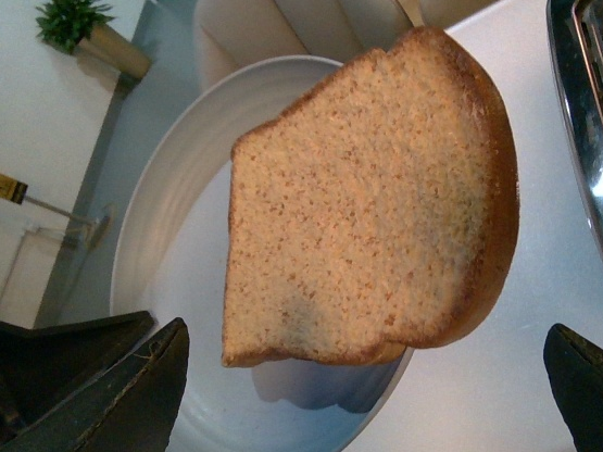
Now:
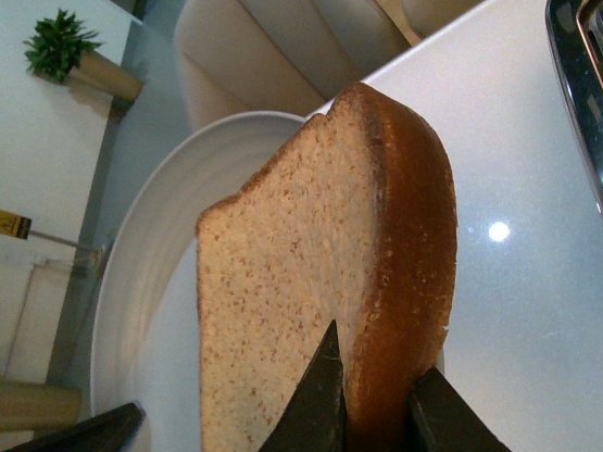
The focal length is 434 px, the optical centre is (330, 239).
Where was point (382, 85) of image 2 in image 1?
hidden
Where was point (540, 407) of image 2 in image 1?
[511, 375]
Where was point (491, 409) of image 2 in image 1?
[466, 375]
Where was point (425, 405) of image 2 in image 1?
on the gripper
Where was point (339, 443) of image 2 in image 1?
on the gripper
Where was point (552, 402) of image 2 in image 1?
[522, 370]
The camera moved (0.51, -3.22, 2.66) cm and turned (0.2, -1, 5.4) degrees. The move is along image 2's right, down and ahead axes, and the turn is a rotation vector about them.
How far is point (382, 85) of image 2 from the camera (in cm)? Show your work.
In image 1: hidden, so can't triangulate
Depth by eye: about 60.8 cm
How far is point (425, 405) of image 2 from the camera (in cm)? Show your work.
In image 1: it moves with the camera, so can't triangulate
Depth by eye: about 7.2 cm
